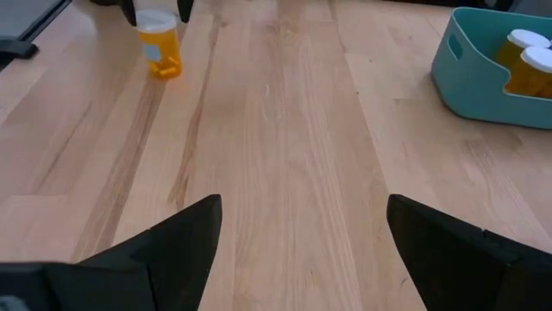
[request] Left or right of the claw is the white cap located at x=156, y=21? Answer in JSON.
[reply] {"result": "left"}
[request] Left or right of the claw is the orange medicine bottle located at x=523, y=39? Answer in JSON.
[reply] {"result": "right"}
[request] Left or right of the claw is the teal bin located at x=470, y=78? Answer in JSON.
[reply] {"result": "right"}
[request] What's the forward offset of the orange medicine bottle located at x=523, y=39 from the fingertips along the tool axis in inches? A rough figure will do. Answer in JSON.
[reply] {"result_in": 11}
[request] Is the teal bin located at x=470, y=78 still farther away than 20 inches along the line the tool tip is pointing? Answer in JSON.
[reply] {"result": false}
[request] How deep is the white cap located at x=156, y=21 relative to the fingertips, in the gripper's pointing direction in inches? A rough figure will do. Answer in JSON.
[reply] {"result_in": 9}
